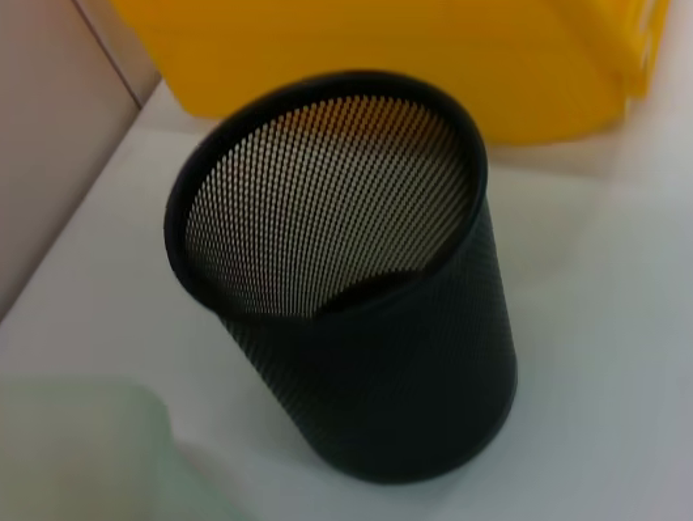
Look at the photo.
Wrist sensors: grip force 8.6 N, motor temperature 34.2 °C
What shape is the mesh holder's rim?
Round
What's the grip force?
8.6 N
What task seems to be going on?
The gripper seems to be approaching a mesh cup, perhaps to pick it up.
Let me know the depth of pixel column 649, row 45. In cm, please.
~27.4 cm
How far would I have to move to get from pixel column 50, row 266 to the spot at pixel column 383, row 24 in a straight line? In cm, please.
~18.4 cm
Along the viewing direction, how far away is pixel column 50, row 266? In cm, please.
~35.6 cm
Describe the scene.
A black mesh cup stands on a white surface, seen from above at an angle. Behind it is a yellow plastic object, and a blurry pale green shape fills the bottom left corner. A light-coloured panel is visible at the upper left.
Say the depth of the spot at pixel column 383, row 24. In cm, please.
~28.5 cm
